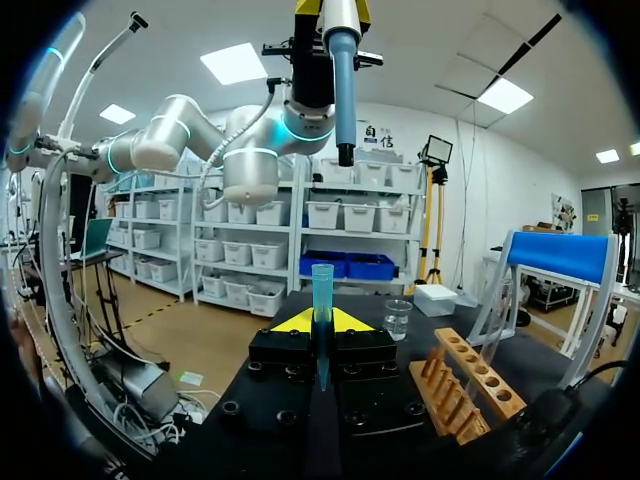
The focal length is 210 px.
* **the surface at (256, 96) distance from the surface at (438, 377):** 10.0ft
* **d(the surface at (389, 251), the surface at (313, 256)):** 2.9ft
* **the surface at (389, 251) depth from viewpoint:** 7.8ft
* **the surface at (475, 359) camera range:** 0.6ft
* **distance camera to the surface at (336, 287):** 7.3ft
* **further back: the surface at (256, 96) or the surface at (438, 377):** The surface at (256, 96)
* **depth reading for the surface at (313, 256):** 7.4ft
